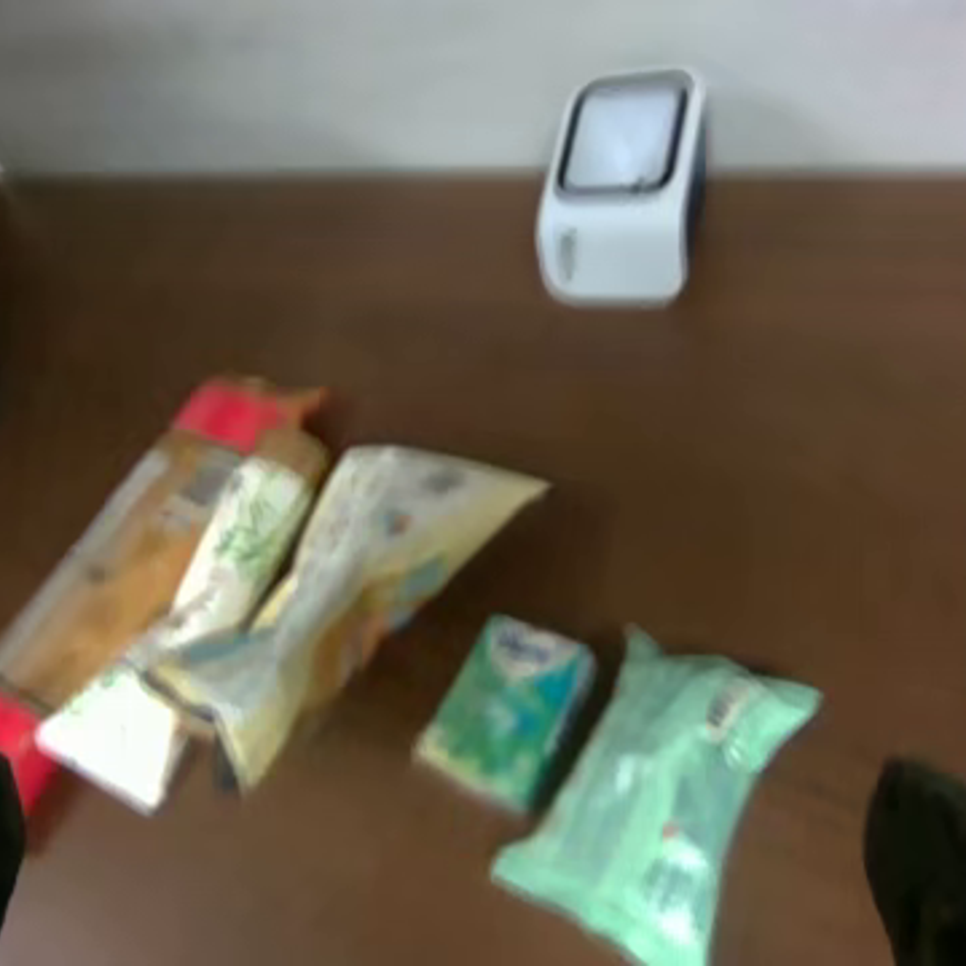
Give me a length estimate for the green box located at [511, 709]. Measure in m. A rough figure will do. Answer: Somewhere around 0.08 m.
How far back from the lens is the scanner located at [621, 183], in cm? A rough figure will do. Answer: Around 53 cm.
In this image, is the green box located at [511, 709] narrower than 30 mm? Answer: nope
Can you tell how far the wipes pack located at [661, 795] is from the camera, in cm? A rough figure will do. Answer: Roughly 32 cm from the viewpoint.
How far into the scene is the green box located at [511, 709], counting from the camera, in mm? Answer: About 375 mm.
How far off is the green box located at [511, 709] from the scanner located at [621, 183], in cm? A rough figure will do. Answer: 33 cm
